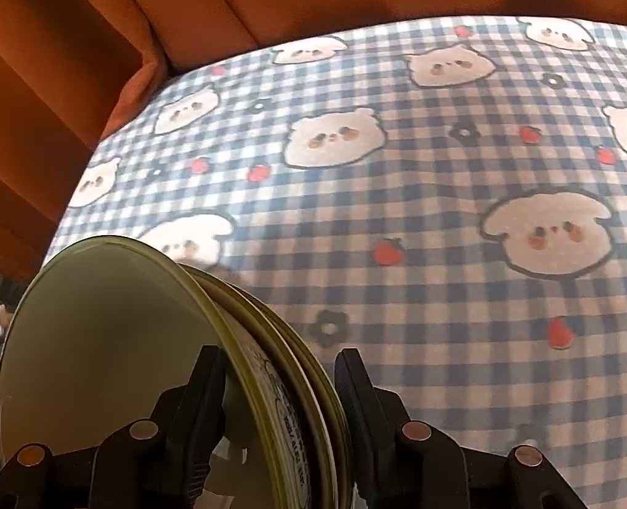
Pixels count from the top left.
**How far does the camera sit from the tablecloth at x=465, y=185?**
Its depth is about 28.8 cm.

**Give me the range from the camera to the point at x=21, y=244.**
The depth is 85.0 cm.

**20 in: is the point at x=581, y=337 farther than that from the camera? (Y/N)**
N

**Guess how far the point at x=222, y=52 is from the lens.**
Its depth is about 48.1 cm.

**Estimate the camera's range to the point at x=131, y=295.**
It's about 11.8 cm away.

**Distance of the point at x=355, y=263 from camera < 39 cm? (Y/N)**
Y

